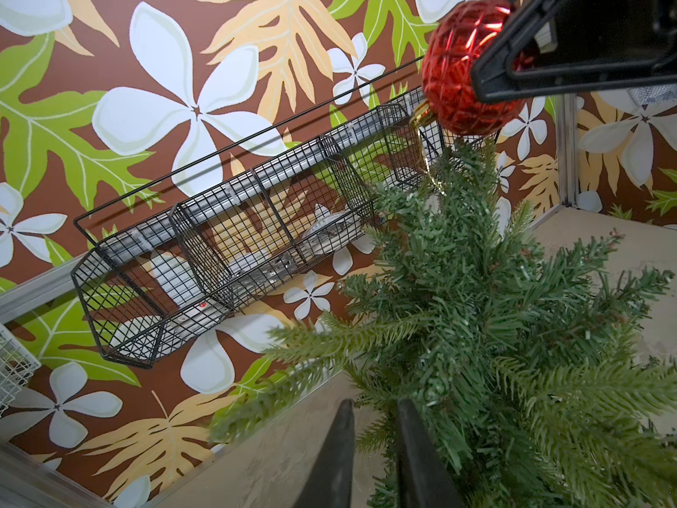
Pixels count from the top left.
Prompt: Compared with the jaws, is the red bauble on the left or the right?
Response: right

Prompt: gripper has to go right for the tree?
Response: yes

Prompt: Along the approach axis only, how far from the fingertips to the red bauble? A rough figure will do.
Response: 87 mm

Prompt: Tell me how much farther the gripper must advance to line up with the tree. A rough figure will do.
Response: 89 mm

